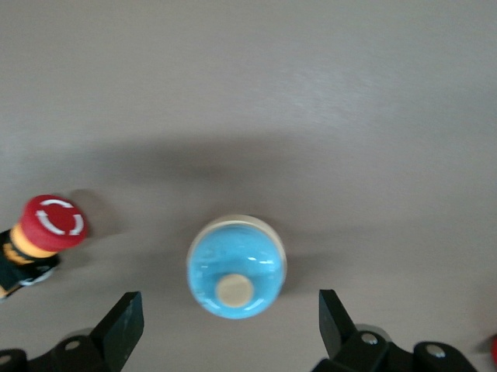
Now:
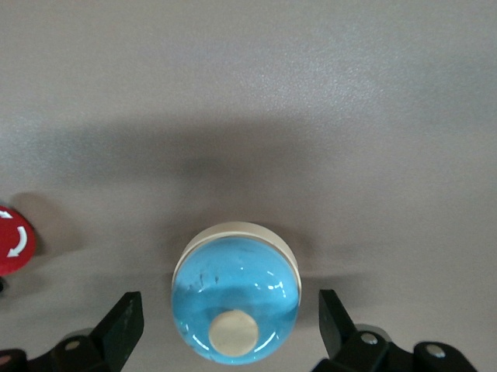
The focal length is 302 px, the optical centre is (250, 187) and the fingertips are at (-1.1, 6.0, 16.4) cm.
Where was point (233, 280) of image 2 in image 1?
[234, 254]
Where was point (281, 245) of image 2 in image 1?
[271, 231]
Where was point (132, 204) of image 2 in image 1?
[160, 199]
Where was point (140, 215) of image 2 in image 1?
[166, 208]
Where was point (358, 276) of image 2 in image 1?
[335, 254]
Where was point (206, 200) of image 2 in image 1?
[215, 198]
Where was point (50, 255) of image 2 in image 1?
[97, 237]
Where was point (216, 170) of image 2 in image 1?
[223, 176]
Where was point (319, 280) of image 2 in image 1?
[303, 258]
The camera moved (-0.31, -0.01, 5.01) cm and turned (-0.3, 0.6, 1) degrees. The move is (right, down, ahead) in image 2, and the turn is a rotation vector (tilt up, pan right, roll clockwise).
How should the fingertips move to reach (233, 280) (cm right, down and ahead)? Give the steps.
Same point in image 1: (234, 254)
Lens distortion: small
With the camera's turn undone = (234, 254) rotated by (0.3, -0.6, -1) degrees = (232, 253)
Disparity in y = 253 − 280 = -27 px
Pixels from centre = 253 − 187 = 66 px
Depth = (focal length × move down − pixels from centre × move ahead) / disparity = (302 × (-0.01) − 66 × 5.01) / (-27) = (-3.02 − 330.66) / (-27) = -333.68 / (-27) = 12.4 cm
Right of the camera = (x − centre x) × depth / focal length = (233 − 250) × 12.4 / 302 = -0.7 cm
Down from the camera = (y − centre y) × depth / focal length = (280 − 187) × 12.4 / 302 = 3.8 cm
Offset = (right, down, depth) − fingertips = (-0.7, 3.8, 12.4) − (-1.1, 6.0, 16.4) = (0.4, -2.2, -4.0) cm
Would closing now pinch that exact spot? no
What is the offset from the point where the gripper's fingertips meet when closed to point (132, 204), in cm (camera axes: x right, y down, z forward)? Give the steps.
Same point in image 1: (160, 199)
Lens distortion: small
With the camera's turn undone = (160, 199) rotated by (0.3, -0.6, -1) degrees = (157, 199)
Disparity in x = 157 − 132 = 25 px
Pixels from centre = 157 − 250 = -93 px
Depth = (focal length × move right − pixels from centre × move ahead) / disparity = (302 × (-0.31) − (-93) × 5.01) / 25 = (-93.62 − (-465.93)) / 25 = 372.31 / 25 = 14.9 cm
Right of the camera = (x − centre x) × depth / focal length = (132 − 250) × 14.9 / 302 = -5.8 cm
Down from the camera = (y − centre y) × depth / focal length = (204 − 187) × 14.9 / 302 = 0.8 cm
Offset = (right, down, depth) − fingertips = (-5.8, 0.8, 14.9) − (-1.1, 6.0, 16.4) = (-4.7, -5.2, -1.5) cm
Would closing now pinch that exact spot? no
